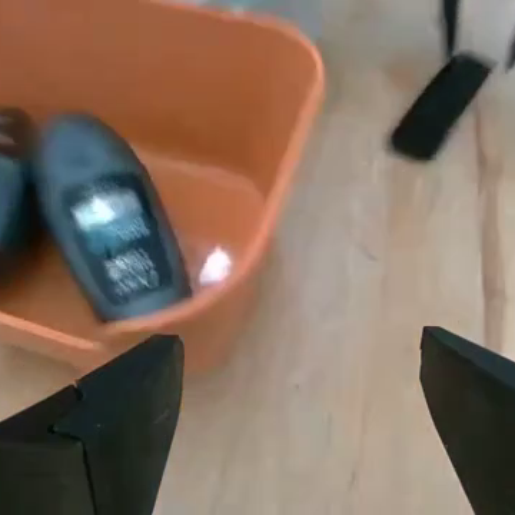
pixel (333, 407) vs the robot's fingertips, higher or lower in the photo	lower
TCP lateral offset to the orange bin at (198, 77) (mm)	36 to the left
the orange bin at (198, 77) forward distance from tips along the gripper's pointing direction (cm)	12.1
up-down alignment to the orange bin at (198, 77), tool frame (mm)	62 up
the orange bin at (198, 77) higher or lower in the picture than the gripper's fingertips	higher
